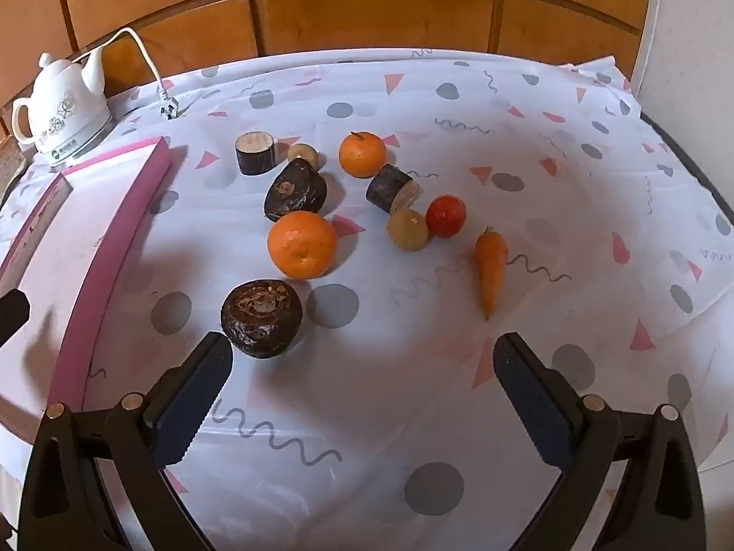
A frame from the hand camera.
Query: which way should the carrot move sideways to be horizontally centered in the image? one word please.
Result: left
Query: If the fingers spread to 0.013 m, is the small red tomato at (447, 211) too wide for them?
Result: yes
